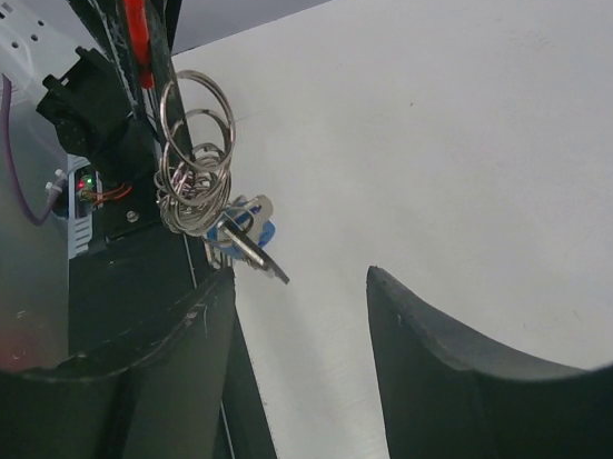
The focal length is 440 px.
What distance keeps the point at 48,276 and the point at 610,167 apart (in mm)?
594

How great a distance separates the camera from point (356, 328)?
0.38 m

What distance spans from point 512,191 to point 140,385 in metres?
0.44

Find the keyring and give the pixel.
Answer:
(194, 161)

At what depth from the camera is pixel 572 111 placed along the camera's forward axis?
0.48 metres

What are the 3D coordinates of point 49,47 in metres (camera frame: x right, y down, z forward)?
(-0.239, -0.170, 0.398)

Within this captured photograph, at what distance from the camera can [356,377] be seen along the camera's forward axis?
354mm

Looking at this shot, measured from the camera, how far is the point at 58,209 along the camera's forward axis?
52.8 cm

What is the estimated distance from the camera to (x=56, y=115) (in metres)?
0.41

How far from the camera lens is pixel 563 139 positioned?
1.505 feet

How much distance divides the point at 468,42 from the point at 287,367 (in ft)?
1.60

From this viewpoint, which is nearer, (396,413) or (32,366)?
(396,413)

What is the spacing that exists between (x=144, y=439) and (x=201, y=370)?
0.112 feet

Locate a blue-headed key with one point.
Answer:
(248, 230)

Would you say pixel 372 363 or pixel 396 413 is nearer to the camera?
pixel 396 413

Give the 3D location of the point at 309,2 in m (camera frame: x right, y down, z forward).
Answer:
(0.006, -0.408, 0.776)

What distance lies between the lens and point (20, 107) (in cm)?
67.7

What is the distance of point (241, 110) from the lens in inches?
22.78

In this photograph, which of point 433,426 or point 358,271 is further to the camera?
point 358,271
